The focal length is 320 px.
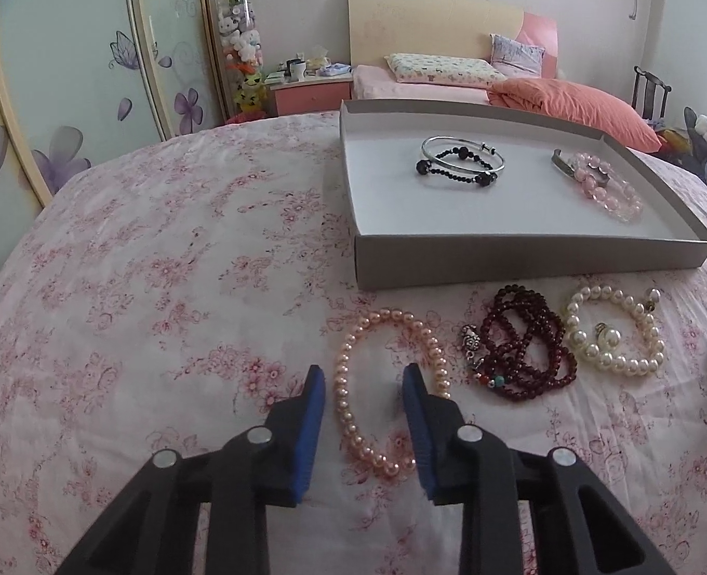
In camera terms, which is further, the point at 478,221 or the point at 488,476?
the point at 478,221

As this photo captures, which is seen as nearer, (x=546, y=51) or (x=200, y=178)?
(x=200, y=178)

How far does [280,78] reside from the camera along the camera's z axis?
59.73 inches

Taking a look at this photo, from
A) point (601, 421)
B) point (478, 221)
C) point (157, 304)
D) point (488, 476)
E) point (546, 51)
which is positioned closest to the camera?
point (488, 476)

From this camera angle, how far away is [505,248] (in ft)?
0.449

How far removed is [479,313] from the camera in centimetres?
14.6

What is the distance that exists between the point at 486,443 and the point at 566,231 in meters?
0.184

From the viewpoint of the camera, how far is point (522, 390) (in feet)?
0.390

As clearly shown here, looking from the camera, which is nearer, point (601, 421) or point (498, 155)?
point (601, 421)

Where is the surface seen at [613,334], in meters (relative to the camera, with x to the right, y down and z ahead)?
(0.133, 0.023, 0.122)

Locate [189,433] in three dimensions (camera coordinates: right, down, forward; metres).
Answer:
(-0.070, 0.061, 0.112)

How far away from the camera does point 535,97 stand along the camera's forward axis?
0.885 metres

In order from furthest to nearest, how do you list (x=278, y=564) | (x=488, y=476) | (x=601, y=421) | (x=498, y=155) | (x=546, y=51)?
(x=546, y=51) → (x=498, y=155) → (x=601, y=421) → (x=278, y=564) → (x=488, y=476)

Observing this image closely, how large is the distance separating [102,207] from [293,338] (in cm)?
27.2

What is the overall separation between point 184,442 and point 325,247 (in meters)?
0.126

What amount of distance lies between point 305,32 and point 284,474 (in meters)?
2.235

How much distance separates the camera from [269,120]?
0.334m

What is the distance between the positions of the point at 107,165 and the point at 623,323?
574mm

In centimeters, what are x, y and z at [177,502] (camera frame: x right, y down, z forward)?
(-4.1, 4.8, 5.2)

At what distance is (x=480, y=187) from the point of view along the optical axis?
21.6 centimetres

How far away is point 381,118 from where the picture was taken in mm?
275

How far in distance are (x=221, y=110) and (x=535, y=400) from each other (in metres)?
2.316

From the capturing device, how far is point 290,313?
0.151 m
